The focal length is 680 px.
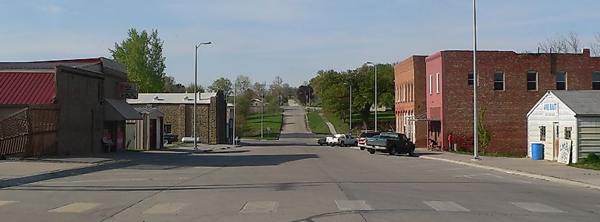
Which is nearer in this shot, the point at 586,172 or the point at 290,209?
the point at 290,209

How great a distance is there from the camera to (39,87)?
33.9 metres

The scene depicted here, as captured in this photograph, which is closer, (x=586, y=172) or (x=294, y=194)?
(x=294, y=194)

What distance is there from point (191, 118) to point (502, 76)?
38834mm

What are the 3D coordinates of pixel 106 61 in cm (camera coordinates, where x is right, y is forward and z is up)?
(-1220, 4283, 310)

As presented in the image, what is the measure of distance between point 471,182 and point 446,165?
1149 centimetres

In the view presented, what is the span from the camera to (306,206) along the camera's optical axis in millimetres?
14514

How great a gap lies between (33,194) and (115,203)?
131 inches

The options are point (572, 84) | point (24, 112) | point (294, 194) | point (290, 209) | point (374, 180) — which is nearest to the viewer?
point (290, 209)

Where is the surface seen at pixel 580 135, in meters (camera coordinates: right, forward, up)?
(12.53, 30.53, -1.07)

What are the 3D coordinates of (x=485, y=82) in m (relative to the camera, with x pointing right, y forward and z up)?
(14.33, 52.69, 2.20)

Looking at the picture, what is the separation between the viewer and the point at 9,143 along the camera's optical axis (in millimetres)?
30008

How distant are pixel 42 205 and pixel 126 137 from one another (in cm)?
3868

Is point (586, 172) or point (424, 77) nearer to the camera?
point (586, 172)

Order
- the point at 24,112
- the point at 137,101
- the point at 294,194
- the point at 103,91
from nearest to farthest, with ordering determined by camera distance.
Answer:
the point at 294,194, the point at 24,112, the point at 103,91, the point at 137,101

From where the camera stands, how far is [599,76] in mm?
54161

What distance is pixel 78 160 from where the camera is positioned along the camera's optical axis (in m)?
30.0

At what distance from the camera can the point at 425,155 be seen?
4480 centimetres

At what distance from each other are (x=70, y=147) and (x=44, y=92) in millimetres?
3377

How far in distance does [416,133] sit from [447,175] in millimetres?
34720

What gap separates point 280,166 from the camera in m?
31.1

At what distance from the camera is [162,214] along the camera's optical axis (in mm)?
13237

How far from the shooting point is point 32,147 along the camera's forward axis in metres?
31.0
